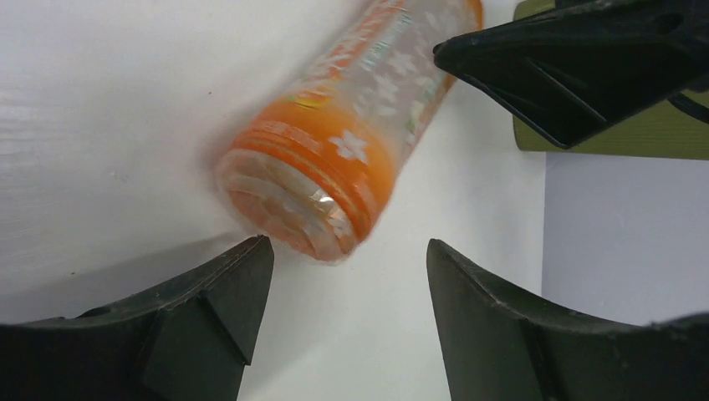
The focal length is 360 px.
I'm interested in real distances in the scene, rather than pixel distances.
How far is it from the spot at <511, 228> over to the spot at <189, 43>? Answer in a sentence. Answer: The vector from the spot at <511, 228> to the spot at <189, 43> has a length of 18.5 inches.
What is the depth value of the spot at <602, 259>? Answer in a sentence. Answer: The spot at <602, 259> lies at roughly 26.7 inches from the camera.
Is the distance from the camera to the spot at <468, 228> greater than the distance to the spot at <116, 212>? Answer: yes
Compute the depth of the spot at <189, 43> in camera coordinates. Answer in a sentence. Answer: The picture puts the spot at <189, 43> at a depth of 5.5 inches.
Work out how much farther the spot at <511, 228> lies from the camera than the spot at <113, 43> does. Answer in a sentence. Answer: Relative to the spot at <113, 43>, the spot at <511, 228> is further back by 15.2 inches.
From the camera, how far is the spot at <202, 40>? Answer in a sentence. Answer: The distance from the camera to the spot at <202, 40> comes out to 5.6 inches.
